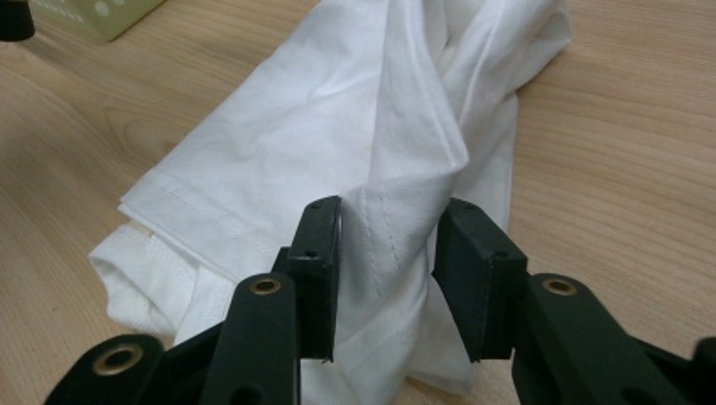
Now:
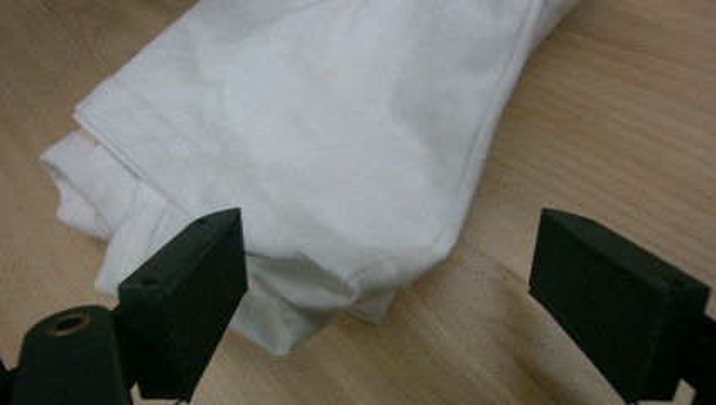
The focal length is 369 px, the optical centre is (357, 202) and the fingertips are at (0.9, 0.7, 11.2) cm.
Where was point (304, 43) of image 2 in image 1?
[341, 121]
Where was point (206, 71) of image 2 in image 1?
[246, 151]
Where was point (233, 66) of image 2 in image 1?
[272, 144]
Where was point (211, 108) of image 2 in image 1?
[256, 185]
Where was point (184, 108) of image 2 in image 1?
[231, 188]
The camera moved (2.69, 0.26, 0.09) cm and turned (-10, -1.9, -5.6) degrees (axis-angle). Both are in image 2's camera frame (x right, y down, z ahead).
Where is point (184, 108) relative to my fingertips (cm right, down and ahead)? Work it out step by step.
Match in image 1: (231, 188)
Lens distortion: small
With the camera's turn undone = (231, 188) rotated by (10, 1.9, 5.6) degrees = (247, 111)
Shift in x = 247 − 184 = 63 px
Pixels from centre = 247 − 357 = -110 px
Depth = (focal length × move right − pixels from centre × move ahead) ÷ shift = (369 × 2.69 − (-110) × 0.09) ÷ 63 = (992.61 − (-9.9)) ÷ 63 = 1002.51 ÷ 63 = 15.9 cm
Right of the camera = (x − centre x) × depth ÷ focal length = (184 − 357) × 15.9 ÷ 369 = -7.5 cm
Down from the camera = (y − centre y) × depth ÷ focal length = (108 − 202) × 15.9 ÷ 369 = -4.1 cm
Offset = (right, down, depth) − fingertips = (-7.5, -4.1, 15.9) − (0.9, 0.7, 11.2) = (-8.4, -4.8, 4.7) cm
Would the fingertips close on that exact spot? no
